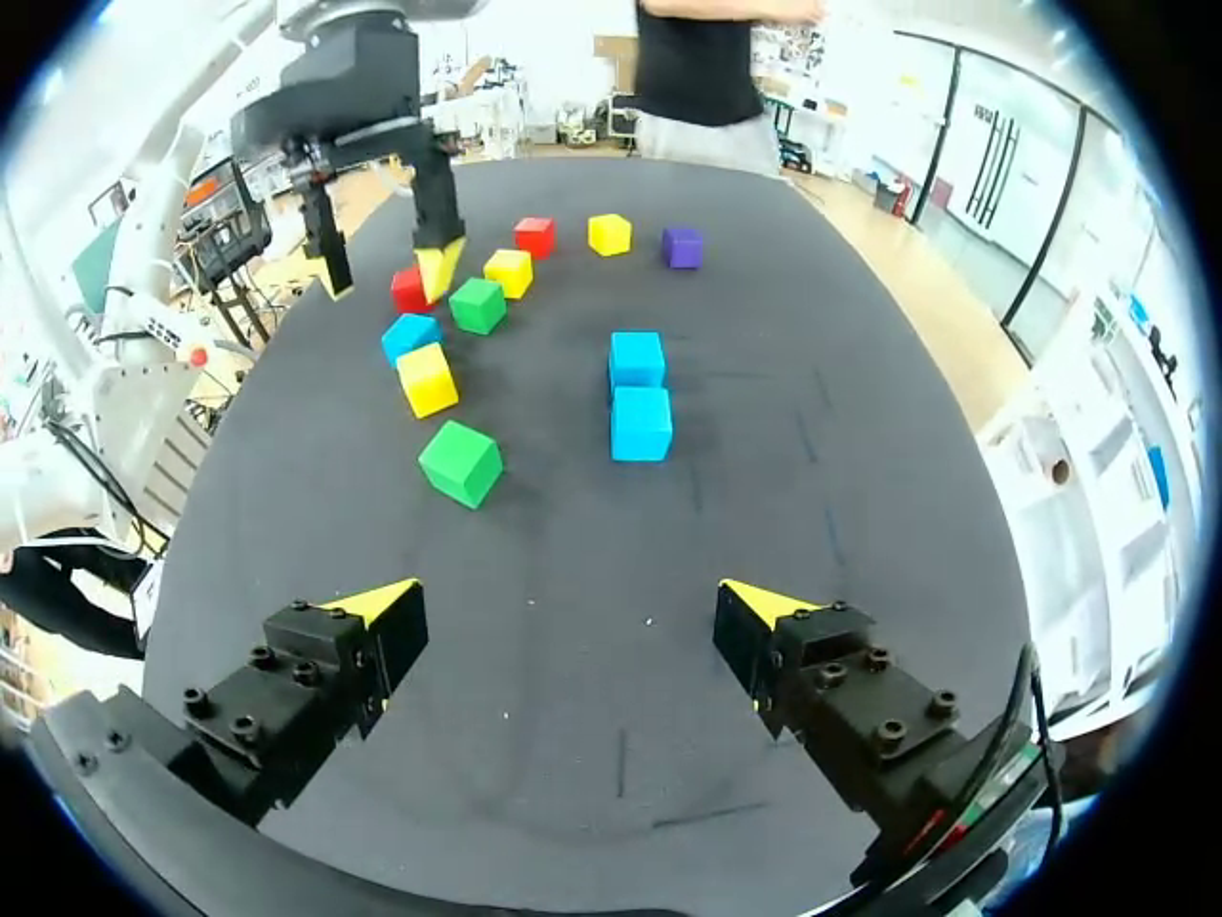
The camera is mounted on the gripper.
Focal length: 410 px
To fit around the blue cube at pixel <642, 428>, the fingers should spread 3 cm.
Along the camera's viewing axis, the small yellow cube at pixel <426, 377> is 23 cm out.
